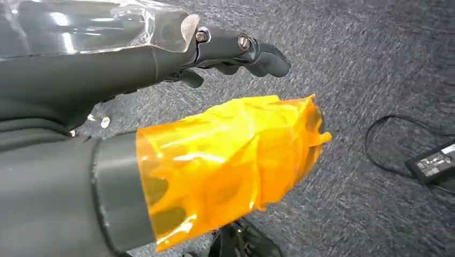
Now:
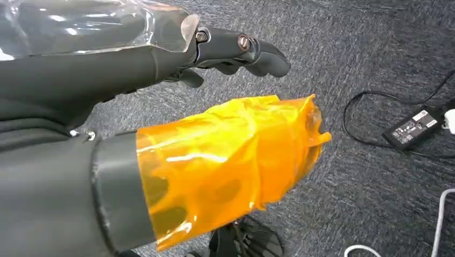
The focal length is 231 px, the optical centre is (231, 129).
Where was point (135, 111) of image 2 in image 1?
[152, 103]
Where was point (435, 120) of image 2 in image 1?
out of view
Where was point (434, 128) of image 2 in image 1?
out of view
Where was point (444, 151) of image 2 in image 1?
out of view
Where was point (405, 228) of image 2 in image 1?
out of view
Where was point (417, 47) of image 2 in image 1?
out of view
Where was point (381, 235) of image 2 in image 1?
out of view
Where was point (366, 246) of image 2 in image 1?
out of view
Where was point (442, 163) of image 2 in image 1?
out of view
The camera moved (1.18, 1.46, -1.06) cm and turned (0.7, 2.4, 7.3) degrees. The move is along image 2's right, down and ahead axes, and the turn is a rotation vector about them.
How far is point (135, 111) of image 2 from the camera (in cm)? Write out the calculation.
In image 1: (152, 103)
Lens distortion: small
With the camera's turn undone = (152, 103) rotated by (-0.7, -2.4, -7.3) degrees = (139, 116)
Disparity in y = 116 - 111 = 5 px, too small to triangulate
Depth ≈ 60.5 cm
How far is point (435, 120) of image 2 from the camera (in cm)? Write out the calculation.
In image 1: out of view, so can't triangulate
Depth ≈ 36.1 cm
